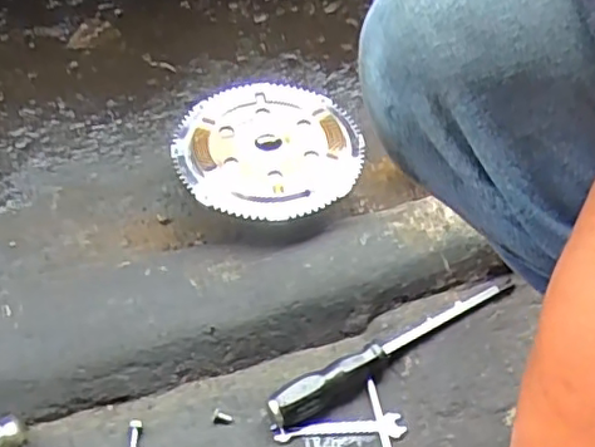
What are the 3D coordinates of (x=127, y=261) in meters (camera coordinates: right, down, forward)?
(-0.163, 0.037, 0.687)

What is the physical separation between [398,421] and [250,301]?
0.540ft

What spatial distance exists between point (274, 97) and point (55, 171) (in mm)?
248

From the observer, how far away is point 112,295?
25.18 inches

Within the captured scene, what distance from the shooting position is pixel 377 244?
2.217 ft

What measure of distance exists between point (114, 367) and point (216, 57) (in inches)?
17.50

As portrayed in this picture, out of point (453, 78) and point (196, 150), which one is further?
point (196, 150)

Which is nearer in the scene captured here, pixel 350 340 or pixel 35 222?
pixel 350 340

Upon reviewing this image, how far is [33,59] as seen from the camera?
2.941 feet

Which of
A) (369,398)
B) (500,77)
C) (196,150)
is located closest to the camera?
(500,77)

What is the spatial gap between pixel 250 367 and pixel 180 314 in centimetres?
7.7

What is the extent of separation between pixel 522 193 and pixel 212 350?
1.277ft

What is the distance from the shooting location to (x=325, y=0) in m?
1.013

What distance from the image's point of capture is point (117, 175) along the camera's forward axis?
2.541 ft

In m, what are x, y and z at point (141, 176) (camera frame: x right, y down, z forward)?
(-0.168, -0.050, 0.774)

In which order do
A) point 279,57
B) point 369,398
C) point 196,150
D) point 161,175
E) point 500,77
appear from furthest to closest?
1. point 279,57
2. point 161,175
3. point 196,150
4. point 369,398
5. point 500,77

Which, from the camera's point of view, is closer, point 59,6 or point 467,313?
point 467,313

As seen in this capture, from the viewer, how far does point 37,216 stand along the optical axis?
0.734 m

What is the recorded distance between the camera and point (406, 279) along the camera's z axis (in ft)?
2.179

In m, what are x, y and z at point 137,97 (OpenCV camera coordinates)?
(-0.189, -0.149, 0.854)

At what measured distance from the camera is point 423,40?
11.03 inches

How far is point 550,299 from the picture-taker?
286 millimetres

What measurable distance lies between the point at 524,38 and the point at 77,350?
1.537 ft
